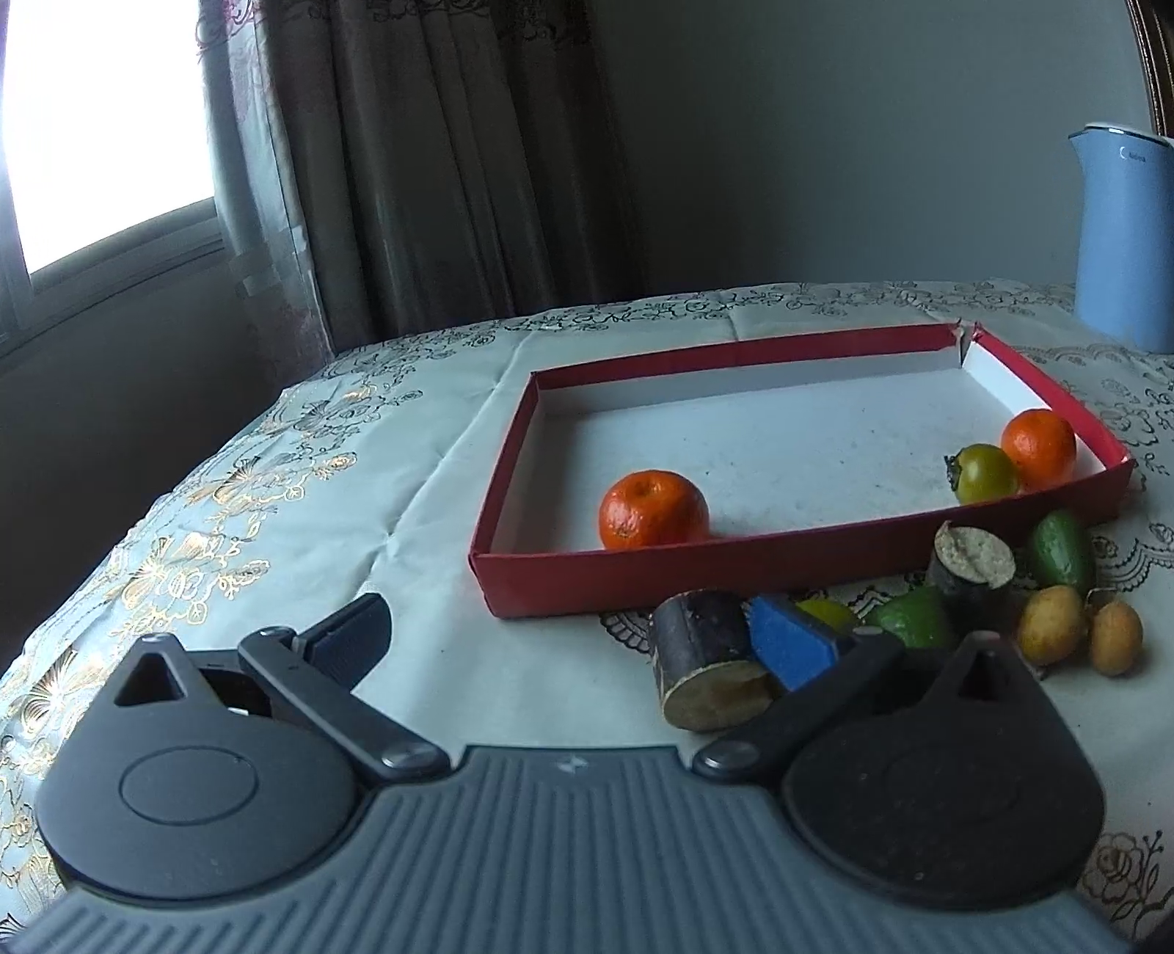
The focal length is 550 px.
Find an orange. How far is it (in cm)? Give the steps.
Location: (653, 510)
Edges: (598, 514), (706, 502)
Apparent span = sqrt((706 - 598)**2 + (514 - 502)**2) = 109 px
Actual span ~ 4.3 cm
Depth = focal length * actual span / apparent span = 550 * 4.3 / 109 = 21.7 cm
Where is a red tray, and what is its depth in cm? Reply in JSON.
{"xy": [506, 477], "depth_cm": 26.6}
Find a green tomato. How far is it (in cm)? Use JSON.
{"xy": [987, 473], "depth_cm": 19.0}
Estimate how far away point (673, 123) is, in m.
1.08
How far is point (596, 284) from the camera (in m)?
1.23
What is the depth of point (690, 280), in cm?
127.7
